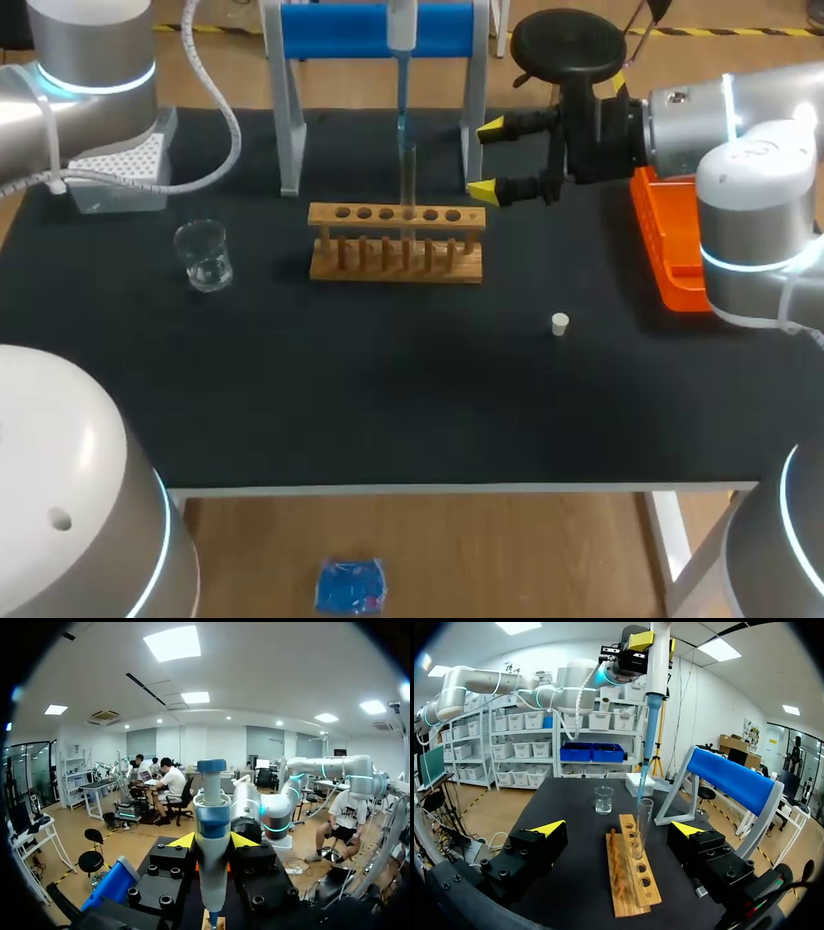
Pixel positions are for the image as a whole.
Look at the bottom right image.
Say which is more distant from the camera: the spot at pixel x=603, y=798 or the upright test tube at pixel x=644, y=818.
The spot at pixel x=603, y=798.
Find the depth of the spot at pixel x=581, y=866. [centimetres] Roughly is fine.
Around 28 centimetres.
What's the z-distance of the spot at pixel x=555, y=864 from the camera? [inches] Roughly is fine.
Around 11 inches.
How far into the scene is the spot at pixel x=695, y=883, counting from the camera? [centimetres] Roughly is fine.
Around 23 centimetres.
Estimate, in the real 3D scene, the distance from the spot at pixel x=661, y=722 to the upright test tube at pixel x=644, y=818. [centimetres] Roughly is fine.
Around 205 centimetres.
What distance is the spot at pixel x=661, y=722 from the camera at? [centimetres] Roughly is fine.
Around 197 centimetres.
